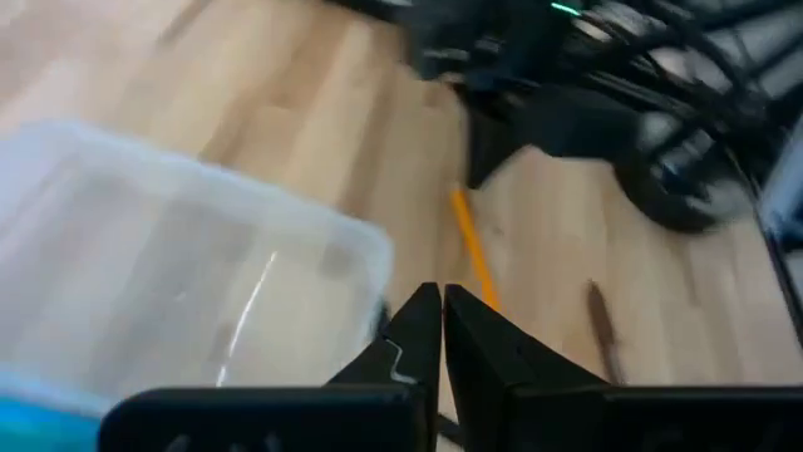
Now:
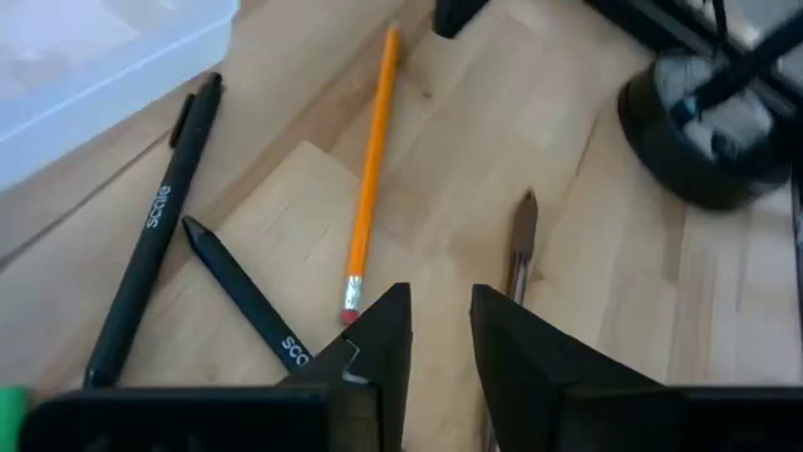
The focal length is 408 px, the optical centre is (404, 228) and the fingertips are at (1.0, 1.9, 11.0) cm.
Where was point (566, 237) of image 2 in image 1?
[624, 305]
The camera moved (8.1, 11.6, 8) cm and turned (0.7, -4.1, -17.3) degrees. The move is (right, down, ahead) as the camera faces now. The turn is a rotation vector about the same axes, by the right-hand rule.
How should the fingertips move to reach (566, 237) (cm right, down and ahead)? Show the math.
In image 1: (624, 305)
Lens distortion: small
Corrected for the turn = (624, 305) rotated by (-0.7, 4.1, 17.3) degrees = (628, 383)
Shift in y = 383 − 237 = 146 px
Pixels from centre = 383 − 228 = 155 px
Depth = (focal length × move down − pixels from centre × move ahead) ÷ shift = (408 × 11.6 − 155 × 8) ÷ 146 = (4732.8 − 1240) ÷ 146 = 3492.8 ÷ 146 = 23.9 cm
Right of the camera = (x − centre x) × depth ÷ focal length = (566 − 404) × 23.9 ÷ 408 = 9.5 cm
Down from the camera = (y − centre y) × depth ÷ focal length = (237 − 228) × 23.9 ÷ 408 = 0.5 cm
Offset = (right, down, depth) − fingertips = (9.5, 0.5, 23.9) − (1.0, 1.9, 11.0) = (8.5, -1.4, 12.9) cm
Between the fingers? no
